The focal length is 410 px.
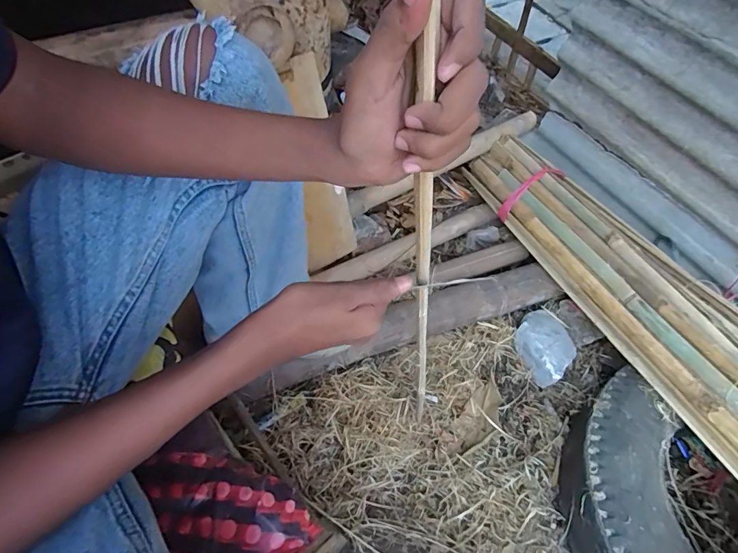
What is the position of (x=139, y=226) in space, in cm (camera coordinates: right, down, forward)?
(-20.6, -4.6, 39.5)

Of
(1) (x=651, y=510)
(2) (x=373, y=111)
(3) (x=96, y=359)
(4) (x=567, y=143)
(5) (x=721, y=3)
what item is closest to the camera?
(2) (x=373, y=111)

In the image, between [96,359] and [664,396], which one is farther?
[664,396]

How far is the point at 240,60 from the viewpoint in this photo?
14.58 inches

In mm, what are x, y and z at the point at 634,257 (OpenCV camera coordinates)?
(456, -32, 669)

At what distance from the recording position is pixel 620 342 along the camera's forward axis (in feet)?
2.18

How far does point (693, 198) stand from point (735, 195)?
0.07 meters

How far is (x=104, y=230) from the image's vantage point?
15.77 inches

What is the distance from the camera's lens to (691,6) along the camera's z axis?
2.129ft

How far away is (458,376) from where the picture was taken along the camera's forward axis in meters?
0.74

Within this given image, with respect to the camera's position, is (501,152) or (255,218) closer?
(255,218)

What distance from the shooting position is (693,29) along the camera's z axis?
0.66 meters

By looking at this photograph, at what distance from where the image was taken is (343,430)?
0.69 m

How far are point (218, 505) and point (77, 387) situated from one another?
0.586ft

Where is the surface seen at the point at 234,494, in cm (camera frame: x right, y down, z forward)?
(-13.6, 22.4, 43.8)

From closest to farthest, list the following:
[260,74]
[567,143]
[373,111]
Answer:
[373,111] → [260,74] → [567,143]

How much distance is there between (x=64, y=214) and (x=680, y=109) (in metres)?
0.93

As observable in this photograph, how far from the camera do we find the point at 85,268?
0.40m

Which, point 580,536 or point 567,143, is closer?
point 580,536

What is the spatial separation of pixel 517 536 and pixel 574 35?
94.8 centimetres

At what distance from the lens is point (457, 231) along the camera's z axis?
36.50 inches

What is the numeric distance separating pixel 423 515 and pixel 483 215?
634 millimetres

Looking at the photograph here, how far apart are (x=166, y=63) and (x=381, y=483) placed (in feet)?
2.06
